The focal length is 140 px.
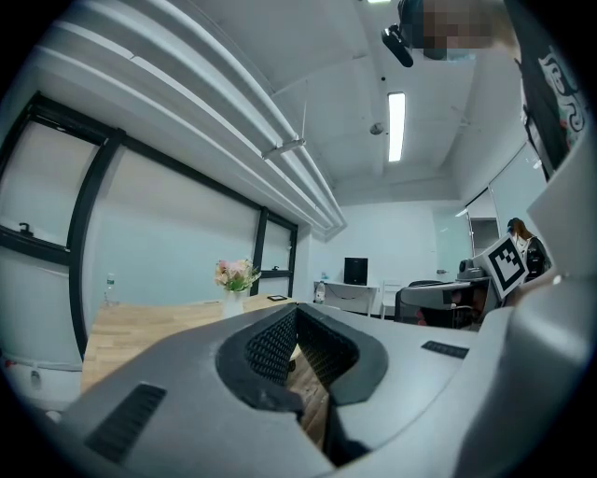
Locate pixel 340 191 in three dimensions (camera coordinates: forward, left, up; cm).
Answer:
(353.5, -113.2, 116.0)

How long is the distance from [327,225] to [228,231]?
2.369 metres

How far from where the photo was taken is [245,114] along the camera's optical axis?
0.765 meters

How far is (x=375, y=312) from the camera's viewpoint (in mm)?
2513

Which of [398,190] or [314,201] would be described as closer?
[314,201]

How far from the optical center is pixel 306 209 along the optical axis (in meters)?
2.408

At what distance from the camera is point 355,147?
2.483 m

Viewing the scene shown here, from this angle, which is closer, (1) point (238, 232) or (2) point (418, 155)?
(1) point (238, 232)

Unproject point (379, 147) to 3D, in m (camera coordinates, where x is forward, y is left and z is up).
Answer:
(2.258, -1.585, 1.735)

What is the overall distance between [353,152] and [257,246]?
2693mm

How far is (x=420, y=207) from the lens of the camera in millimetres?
2530

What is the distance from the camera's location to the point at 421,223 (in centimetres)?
246.6

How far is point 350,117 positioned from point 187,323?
10.116 ft

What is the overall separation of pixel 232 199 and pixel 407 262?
129.82 inches

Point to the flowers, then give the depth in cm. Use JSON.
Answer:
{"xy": [236, 274], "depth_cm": 47.5}

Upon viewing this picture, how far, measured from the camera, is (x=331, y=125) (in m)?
2.076

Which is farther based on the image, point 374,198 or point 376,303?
point 374,198

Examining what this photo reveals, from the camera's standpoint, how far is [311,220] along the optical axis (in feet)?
8.528
